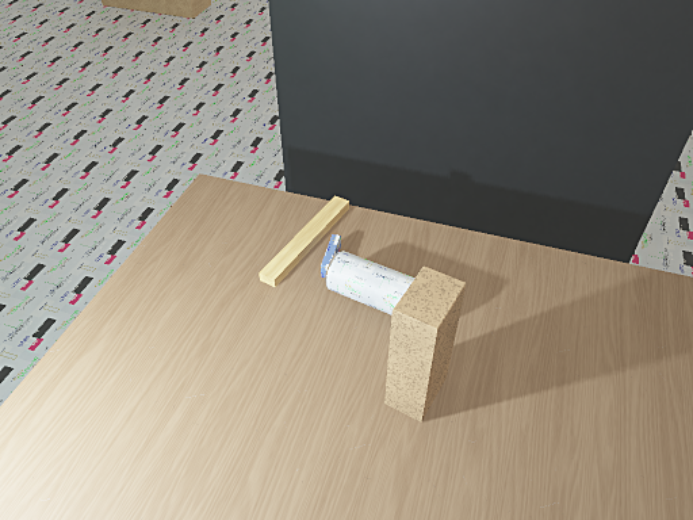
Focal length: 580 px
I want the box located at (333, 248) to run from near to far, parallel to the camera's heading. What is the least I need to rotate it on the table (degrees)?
13
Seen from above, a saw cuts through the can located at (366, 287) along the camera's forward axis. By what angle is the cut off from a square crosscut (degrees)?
29
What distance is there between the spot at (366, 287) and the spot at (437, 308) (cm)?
18.8
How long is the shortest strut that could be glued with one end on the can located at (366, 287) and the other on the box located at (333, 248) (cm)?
0.8
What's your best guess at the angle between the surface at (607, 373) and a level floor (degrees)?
0
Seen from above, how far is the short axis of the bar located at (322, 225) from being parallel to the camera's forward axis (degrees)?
59
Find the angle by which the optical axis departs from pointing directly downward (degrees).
45
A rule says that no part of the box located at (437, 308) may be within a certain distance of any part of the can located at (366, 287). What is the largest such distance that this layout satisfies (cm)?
4.0
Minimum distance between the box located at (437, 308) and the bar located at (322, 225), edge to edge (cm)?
20.6
